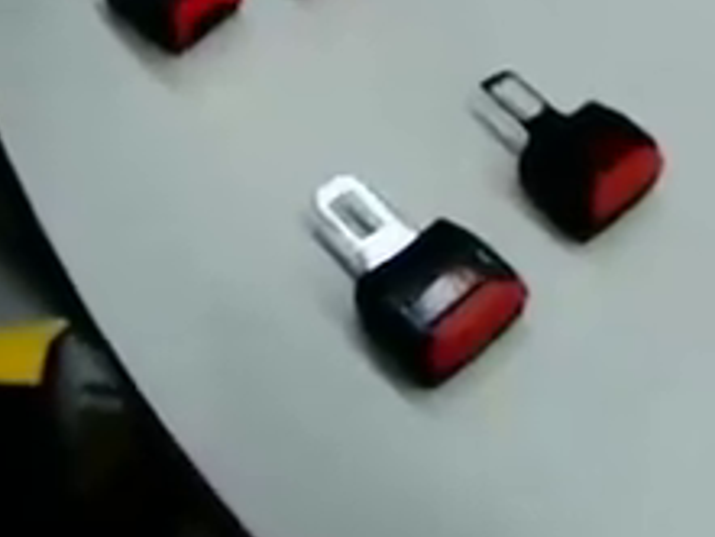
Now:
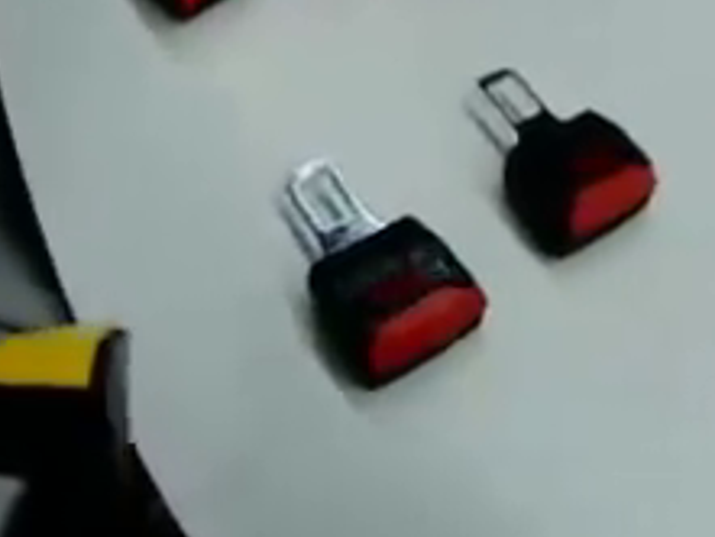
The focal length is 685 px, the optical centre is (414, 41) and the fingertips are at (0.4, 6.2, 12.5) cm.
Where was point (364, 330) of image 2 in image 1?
[418, 334]
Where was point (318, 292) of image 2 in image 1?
[364, 303]
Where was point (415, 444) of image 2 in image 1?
[479, 437]
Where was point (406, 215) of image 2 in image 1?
[439, 218]
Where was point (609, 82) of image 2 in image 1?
[600, 73]
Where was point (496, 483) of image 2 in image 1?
[562, 462]
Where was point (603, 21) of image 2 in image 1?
[584, 15]
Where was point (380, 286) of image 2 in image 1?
[425, 289]
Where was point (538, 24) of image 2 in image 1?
[524, 24]
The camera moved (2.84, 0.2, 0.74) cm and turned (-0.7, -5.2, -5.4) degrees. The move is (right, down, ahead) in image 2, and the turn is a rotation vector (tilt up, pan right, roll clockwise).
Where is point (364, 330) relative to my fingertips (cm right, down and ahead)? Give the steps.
Match in image 1: (418, 334)
Lens distortion: noticeable, but triangulation still works here
Corrected for the turn = (418, 334) rotated by (0.7, 5.2, 5.4) degrees = (453, 327)
Parallax in x = 453 - 364 = 89 px
Pixels from centre = 453 - 414 = 39 px
Depth = (focal length * move right - pixels from centre * move ahead) / parallax = (685 * 2.84 - 39 * 0.74) / 89 = (1945.4 - 28.86) / 89 = 1916.54 / 89 = 21.5 cm
Right of the camera ≈ -1.7 cm
Down from the camera ≈ 9.8 cm
From the fingertips = (right, down, depth) - fingertips = (-1.7, 9.8, 21.5) - (0.4, 6.2, 12.5) = (-2.1, 3.6, 9.0) cm
Is that point where the fingertips would close? no
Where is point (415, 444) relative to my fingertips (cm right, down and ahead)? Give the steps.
Match in image 1: (479, 437)
Lens distortion: noticeable, but triangulation still works here
Corrected for the turn = (479, 437) rotated by (0.7, 5.2, 5.4) degrees = (504, 437)
Parallax in x = 504 - 415 = 89 px
Pixels from centre = 504 - 414 = 90 px
Depth = (focal length * move right - pixels from centre * move ahead) / parallax = (685 * 2.84 - 90 * 0.74) / 89 = (1945.4 - 66.6) / 89 = 1878.8 / 89 = 21.1 cm
Right of the camera ≈ 0.0 cm
Down from the camera ≈ 14.2 cm
From the fingertips = (right, down, depth) - fingertips = (0.0, 14.2, 21.1) - (0.4, 6.2, 12.5) = (-0.4, 8.0, 8.6) cm
Is that point where the fingertips would close? no
